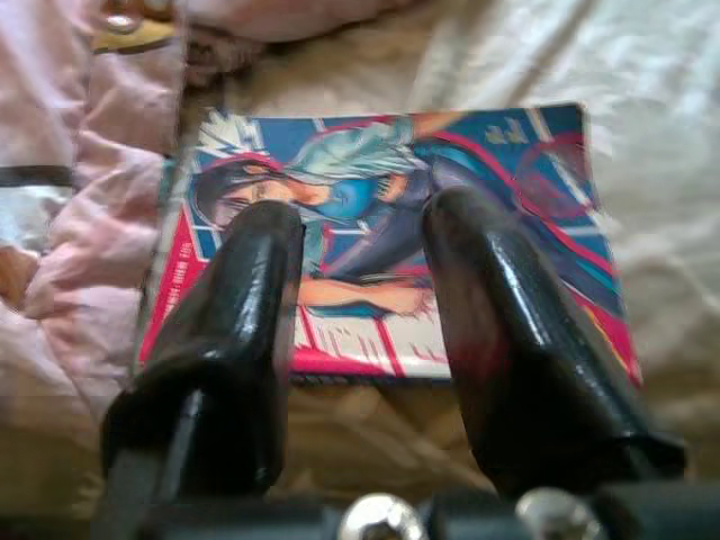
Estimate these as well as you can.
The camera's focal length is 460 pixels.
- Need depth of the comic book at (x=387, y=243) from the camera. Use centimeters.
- Roughly 21.4 centimeters from the viewpoint.
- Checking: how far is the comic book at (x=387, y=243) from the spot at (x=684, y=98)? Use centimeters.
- ~22.1 centimeters
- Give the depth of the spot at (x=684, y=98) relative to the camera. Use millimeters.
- Around 276 millimeters.
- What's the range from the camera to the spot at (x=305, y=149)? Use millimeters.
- 251 millimeters, roughly.
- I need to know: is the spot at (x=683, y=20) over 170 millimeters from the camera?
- yes
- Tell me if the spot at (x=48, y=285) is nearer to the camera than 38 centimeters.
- yes
